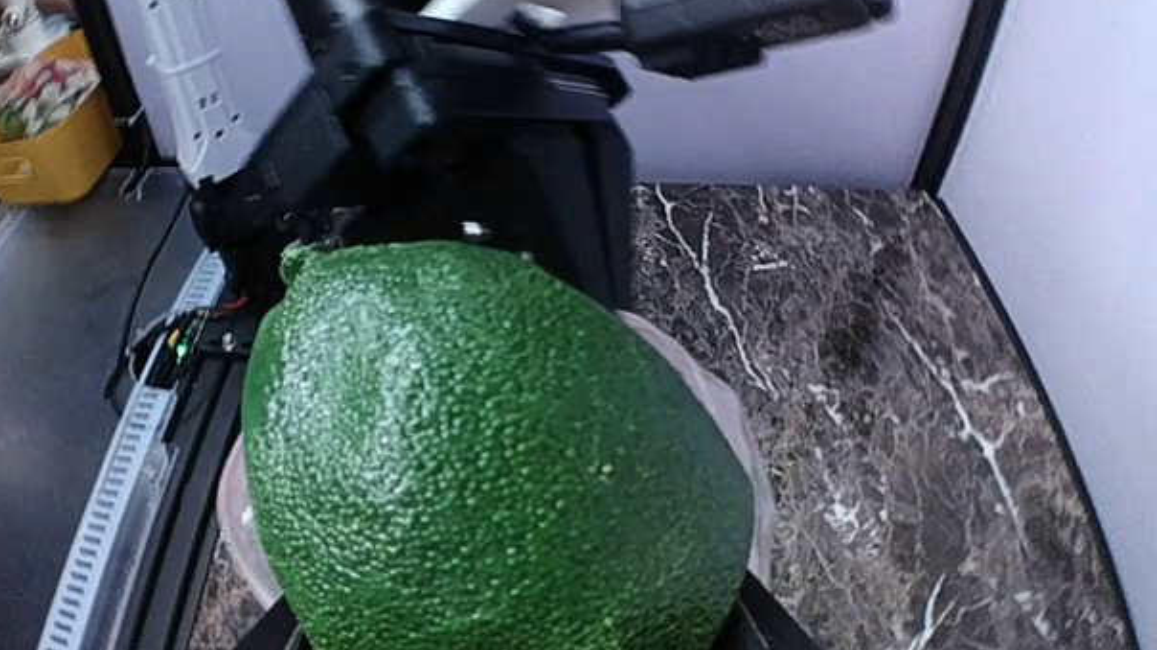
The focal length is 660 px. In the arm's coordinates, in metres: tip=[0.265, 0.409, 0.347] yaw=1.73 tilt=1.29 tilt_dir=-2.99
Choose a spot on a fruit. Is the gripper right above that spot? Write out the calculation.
Fruit: at (497, 482)
Going straight down, the gripper lands at: (528, 585)
Gap right in the image ≈ -0.003 m
Gap up in the image ≈ -0.002 m
Image right, in the arm's axes = (cos(yaw), sin(yaw)) = (cos(1.73), sin(1.73)) = (-0.159, 0.987)
Image up, in the arm's axes = (-sin(yaw), cos(yaw)) = (-0.987, -0.159)
Move = gap right × image right + gap up × image up = -0.003 × (-0.159, 0.987) + (-0.002) × (-0.987, -0.159) = (0.002, -0.003) m
Goal = tip + move = (0.265, 0.409) + (0.002, -0.003) = (0.267, 0.406) m
Length of the move = √(0.002² + (-0.003)²) = 0.004 m
Lined up (within 0.02 m)? 0.004 < 0.02, so yes
